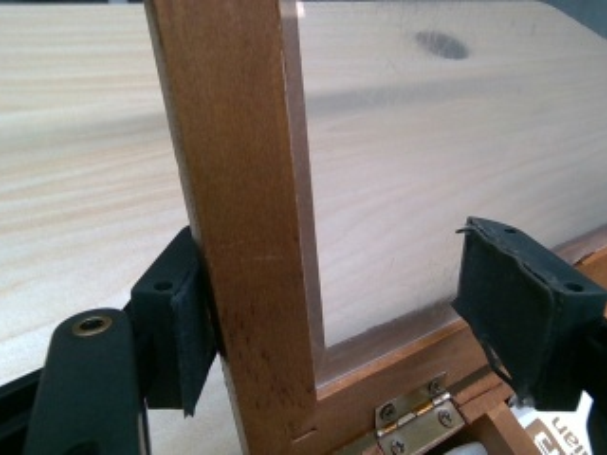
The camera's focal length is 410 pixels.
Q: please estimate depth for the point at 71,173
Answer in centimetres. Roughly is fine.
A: 20 centimetres
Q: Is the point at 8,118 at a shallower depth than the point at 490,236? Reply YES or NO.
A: NO
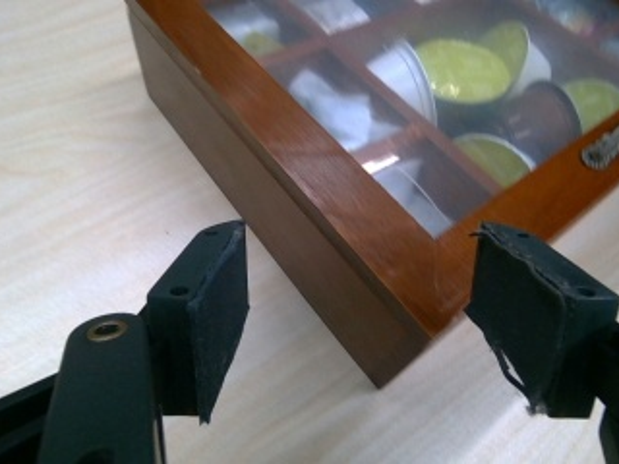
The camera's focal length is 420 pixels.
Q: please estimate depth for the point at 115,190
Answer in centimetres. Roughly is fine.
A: 20 centimetres
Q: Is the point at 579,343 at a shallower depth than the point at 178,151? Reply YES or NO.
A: YES
